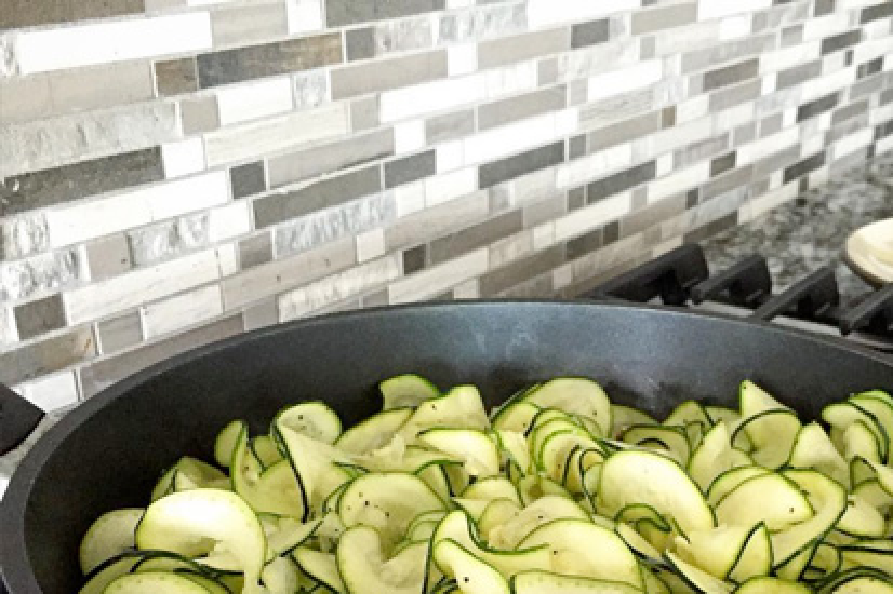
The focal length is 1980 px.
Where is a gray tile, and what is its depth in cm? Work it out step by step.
Location: (154, 353)
Edge pixels: (81, 383), (243, 320)
Span in the image = √((243 - 81)² + (383 - 320)²) = 174 px
True span ≈ 6.4 cm
Depth = focal length × true span / span in the image = 1980 × 6.4 / 174 = 72.8 cm
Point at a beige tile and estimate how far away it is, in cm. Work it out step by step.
Location: (111, 42)
Edge pixels: (16, 55), (208, 29)
Span in the image = √((208 - 16)² + (55 - 29)²) = 194 px
True span ≈ 6.7 cm
Depth = focal length × true span / span in the image = 1980 × 6.7 / 194 = 68.4 cm
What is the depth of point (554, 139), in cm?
92.7
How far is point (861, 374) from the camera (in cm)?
73.0
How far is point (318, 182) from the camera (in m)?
0.790
